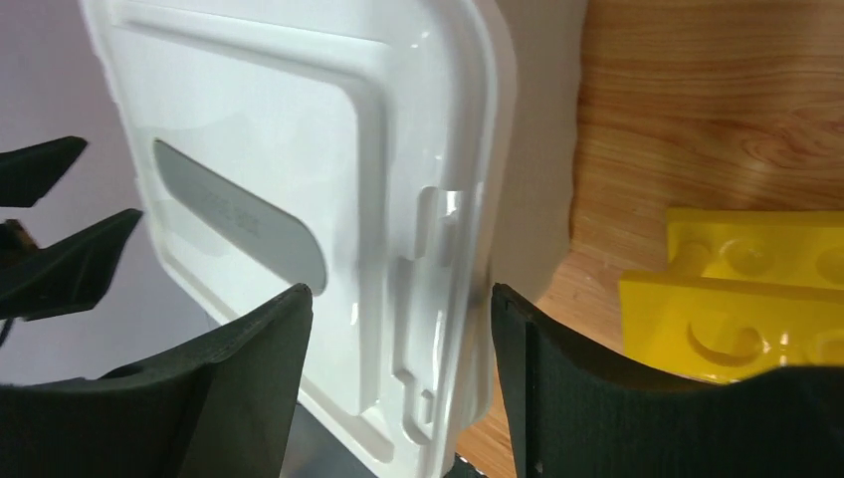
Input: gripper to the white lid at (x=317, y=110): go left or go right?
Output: Left, that's it.
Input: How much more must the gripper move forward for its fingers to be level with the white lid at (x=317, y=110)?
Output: About 40 millimeters, forward only.
